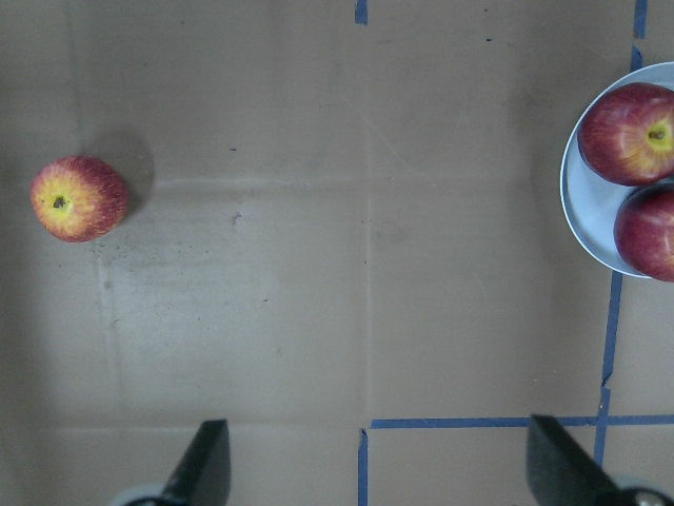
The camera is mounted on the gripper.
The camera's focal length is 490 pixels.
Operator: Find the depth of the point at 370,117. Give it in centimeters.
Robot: The point at 370,117 sits about 43 cm away.
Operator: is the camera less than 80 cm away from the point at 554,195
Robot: yes
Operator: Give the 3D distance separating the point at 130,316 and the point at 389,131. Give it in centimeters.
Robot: Roughly 30 cm in a straight line.
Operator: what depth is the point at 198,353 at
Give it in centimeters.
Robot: Estimated at 47 cm.
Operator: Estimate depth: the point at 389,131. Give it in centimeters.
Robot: 43 cm or so.
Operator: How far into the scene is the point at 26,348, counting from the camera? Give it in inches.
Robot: Its depth is about 19 in.
